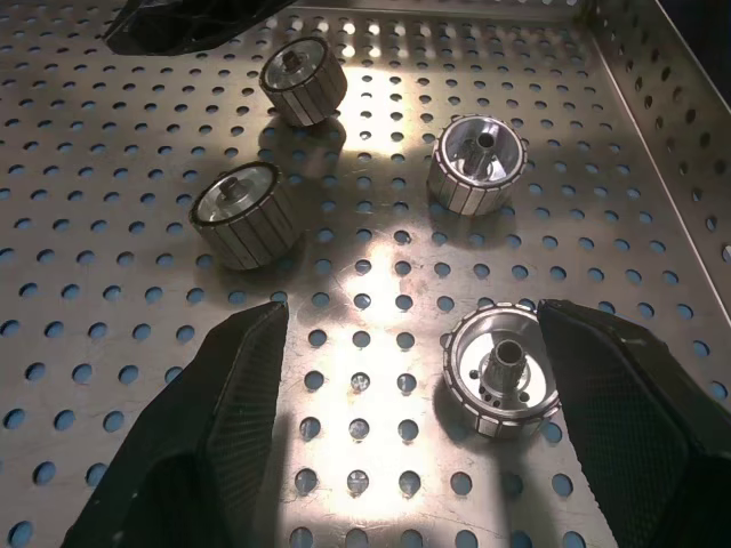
the metal roller at pixel [303, 80] measured width = 3.3cm.
the metal roller at pixel [303, 80] distance from viewpoint = 19.2cm.
